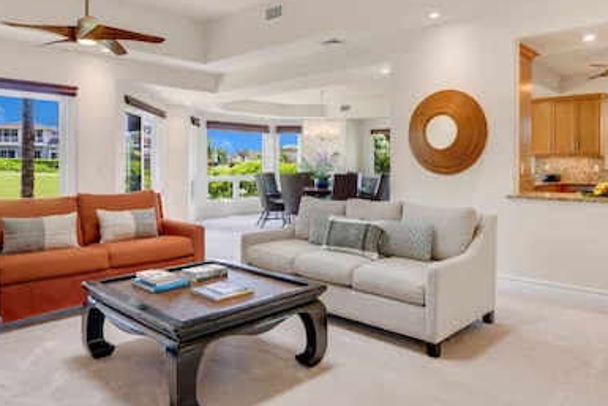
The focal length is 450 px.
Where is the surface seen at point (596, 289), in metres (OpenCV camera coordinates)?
(2.48, 0.72, 3.88)

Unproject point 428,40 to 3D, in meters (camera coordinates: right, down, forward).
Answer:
(1.34, -1.76, 4.70)

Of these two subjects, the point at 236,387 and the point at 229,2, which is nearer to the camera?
the point at 236,387

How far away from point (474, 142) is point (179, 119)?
584cm

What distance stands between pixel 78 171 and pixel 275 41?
2976 mm

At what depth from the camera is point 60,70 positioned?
552cm

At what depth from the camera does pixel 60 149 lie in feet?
18.9

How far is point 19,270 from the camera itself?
338 cm

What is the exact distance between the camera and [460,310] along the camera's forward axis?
3.08 m

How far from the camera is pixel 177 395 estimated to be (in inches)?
85.5

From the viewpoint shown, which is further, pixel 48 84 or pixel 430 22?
pixel 48 84

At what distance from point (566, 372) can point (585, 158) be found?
5.79m

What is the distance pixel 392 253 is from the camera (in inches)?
142

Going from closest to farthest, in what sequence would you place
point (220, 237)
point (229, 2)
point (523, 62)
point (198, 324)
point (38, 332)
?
point (198, 324) < point (38, 332) < point (523, 62) < point (229, 2) < point (220, 237)

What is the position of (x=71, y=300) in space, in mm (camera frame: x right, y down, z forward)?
(-1826, 753, 3649)

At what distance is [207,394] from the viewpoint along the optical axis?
8.08 feet

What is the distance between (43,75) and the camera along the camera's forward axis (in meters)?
5.39

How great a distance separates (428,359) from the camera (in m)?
2.87

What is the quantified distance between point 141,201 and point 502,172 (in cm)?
360

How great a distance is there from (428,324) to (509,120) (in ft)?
7.79

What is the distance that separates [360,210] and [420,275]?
102cm

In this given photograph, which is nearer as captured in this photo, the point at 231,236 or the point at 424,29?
the point at 424,29

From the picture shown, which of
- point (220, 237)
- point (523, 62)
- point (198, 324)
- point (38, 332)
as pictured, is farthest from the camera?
point (220, 237)
